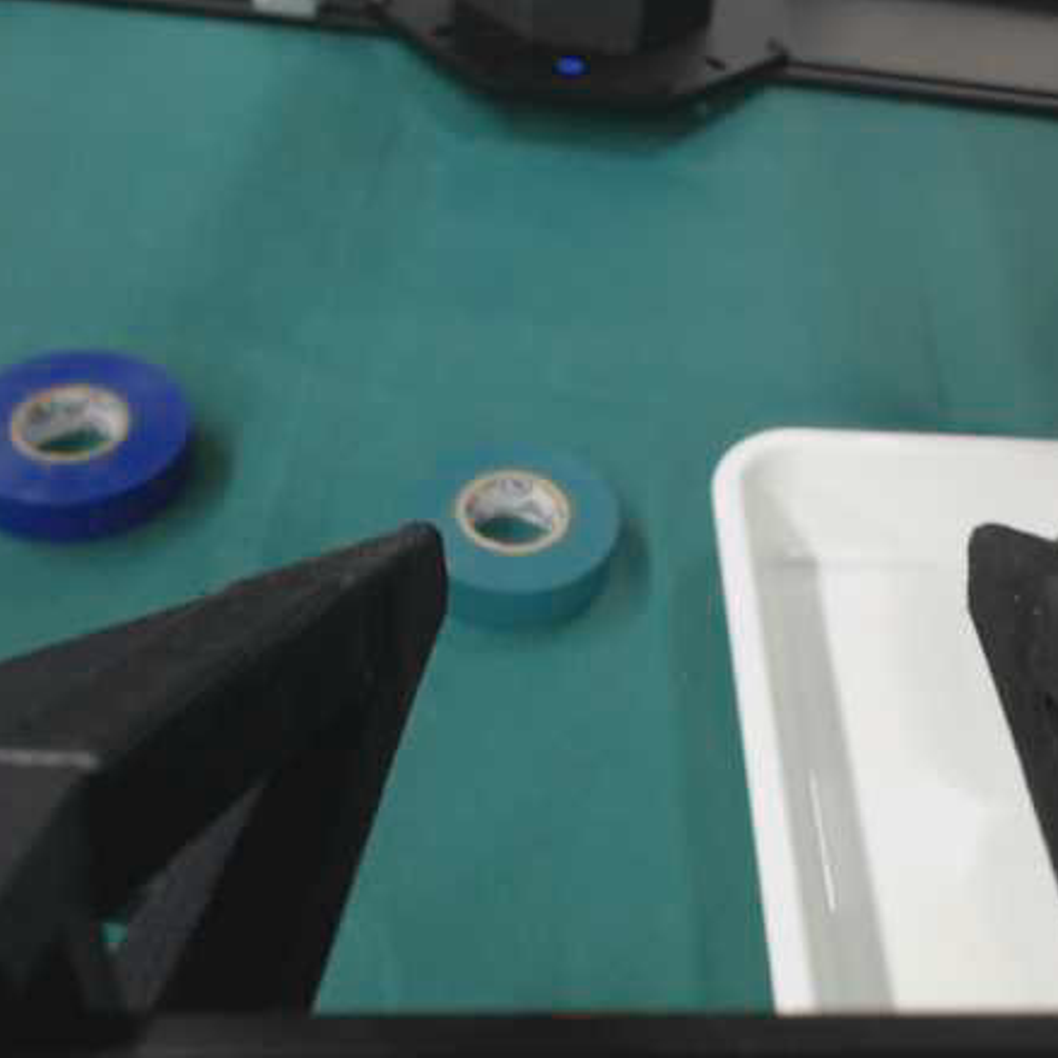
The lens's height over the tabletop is 38.5 centimeters.
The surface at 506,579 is 1.9 centimeters above the tabletop.
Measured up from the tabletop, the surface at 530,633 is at 0.0 centimeters.
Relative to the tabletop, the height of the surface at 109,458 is 1.7 centimeters.
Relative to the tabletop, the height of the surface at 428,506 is 1.8 centimeters.
